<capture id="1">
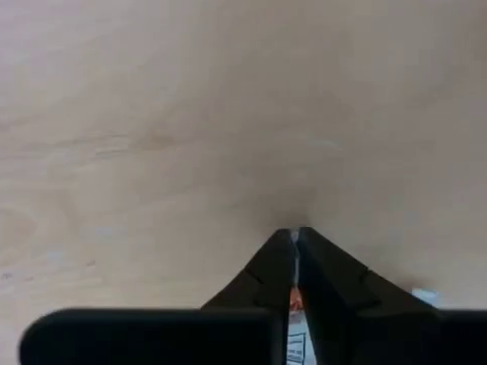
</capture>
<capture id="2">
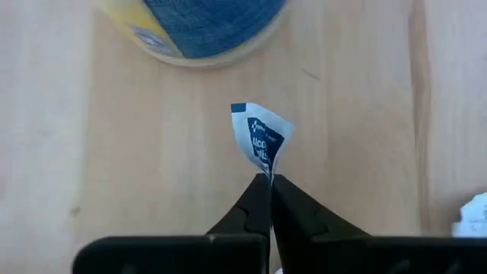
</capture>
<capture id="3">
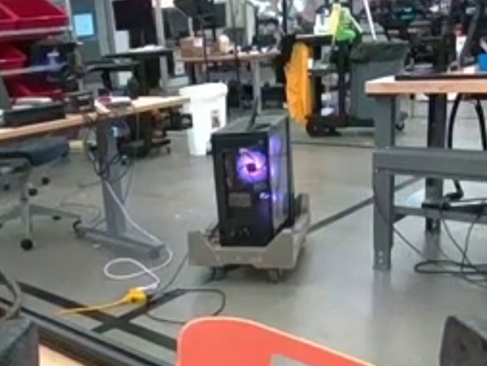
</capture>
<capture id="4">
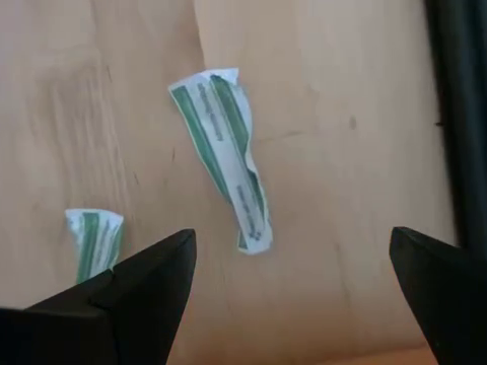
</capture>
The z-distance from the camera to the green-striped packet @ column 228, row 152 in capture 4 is 16 cm.
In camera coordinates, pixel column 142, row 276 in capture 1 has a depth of 12 cm.
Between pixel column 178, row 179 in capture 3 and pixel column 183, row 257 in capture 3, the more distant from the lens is pixel column 178, row 179 in capture 3.
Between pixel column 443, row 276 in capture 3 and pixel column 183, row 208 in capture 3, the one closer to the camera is pixel column 443, row 276 in capture 3.
